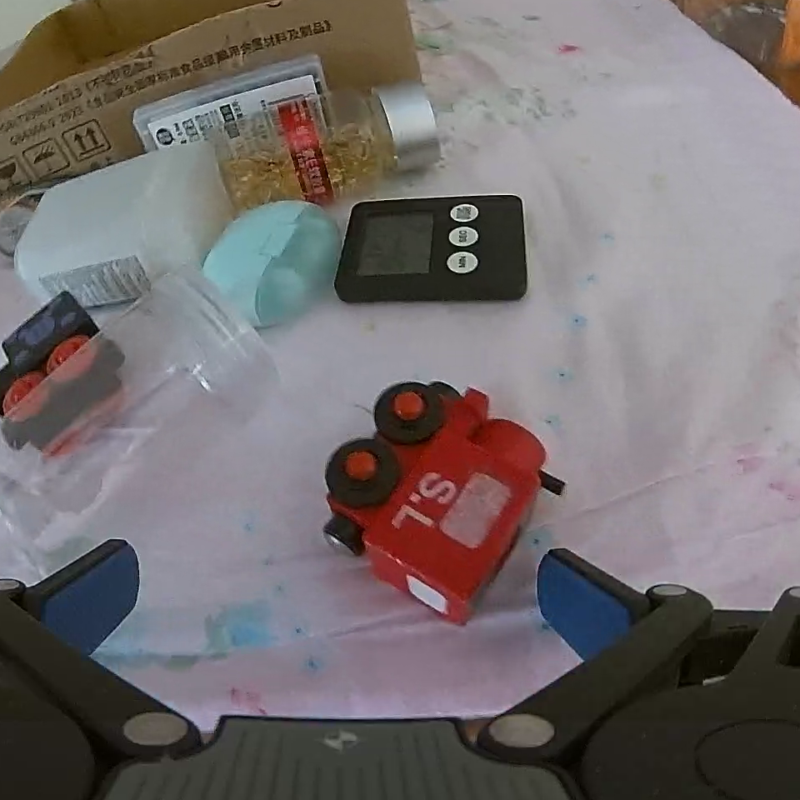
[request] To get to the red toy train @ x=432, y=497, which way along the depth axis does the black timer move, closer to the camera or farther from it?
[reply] closer
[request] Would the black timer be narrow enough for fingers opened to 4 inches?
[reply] yes
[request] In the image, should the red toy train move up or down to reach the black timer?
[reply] up
